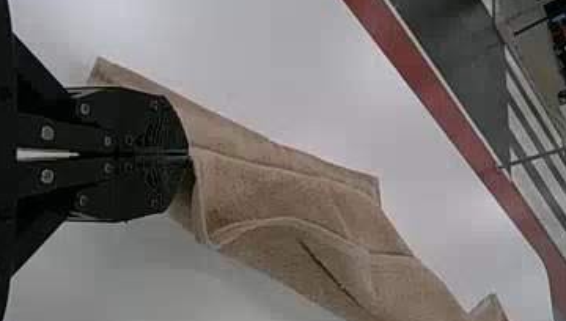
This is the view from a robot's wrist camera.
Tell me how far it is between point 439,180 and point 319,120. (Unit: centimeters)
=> Roughly 26.8 centimeters in a straight line.
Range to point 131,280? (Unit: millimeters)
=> 227 millimeters.
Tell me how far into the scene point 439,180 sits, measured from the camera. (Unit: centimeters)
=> Around 54.2 centimeters.
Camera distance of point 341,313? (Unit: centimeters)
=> Looks like 31.7 centimeters.
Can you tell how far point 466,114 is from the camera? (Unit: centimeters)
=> 312.7 centimeters, roughly.
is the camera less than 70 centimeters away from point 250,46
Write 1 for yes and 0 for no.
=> 1
